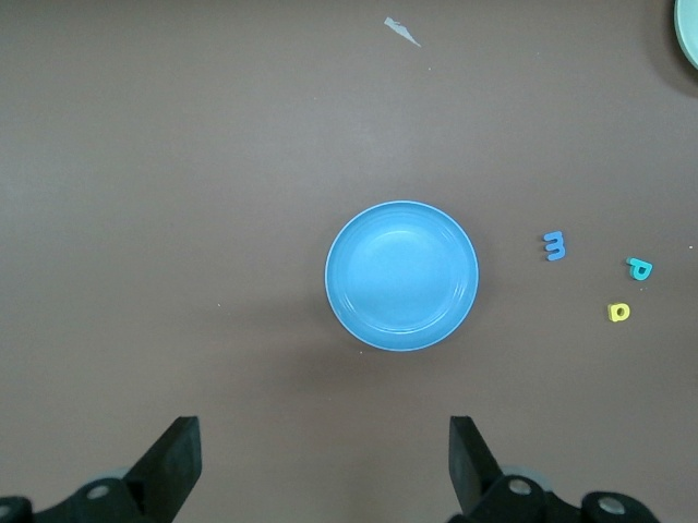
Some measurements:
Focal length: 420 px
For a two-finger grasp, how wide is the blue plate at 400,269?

Around 0.197 m

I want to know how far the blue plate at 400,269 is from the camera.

Around 0.563 m

